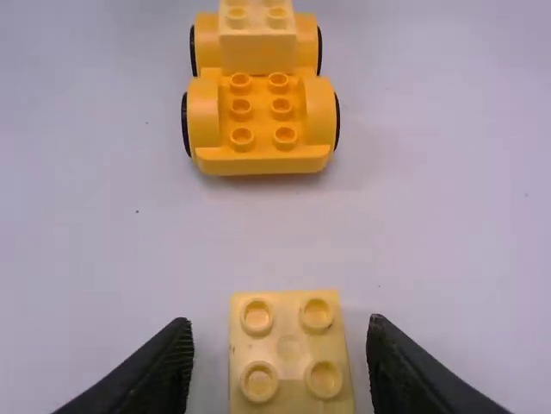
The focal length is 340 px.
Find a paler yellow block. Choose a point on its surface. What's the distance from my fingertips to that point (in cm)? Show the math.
Where the fingertips would meet: at (278, 335), depth ≈ 9.5 cm
Paler yellow block: at (289, 366), depth ≈ 8.7 cm
Forward = object depth - fingertip depth = 8.7 - 9.5 = -0.8 cm
Right of the fingertips ≈ 0.3 cm
Down from the fingertips ≈ 0.6 cm
Distance = sqrt(forward^2 + right^2 + down^2) = sqrt((-0.8)^2 + 0.3^2 + 0.6^2) = 1.0 cm
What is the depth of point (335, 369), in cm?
8.7
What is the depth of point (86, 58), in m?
0.183
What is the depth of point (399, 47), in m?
0.203
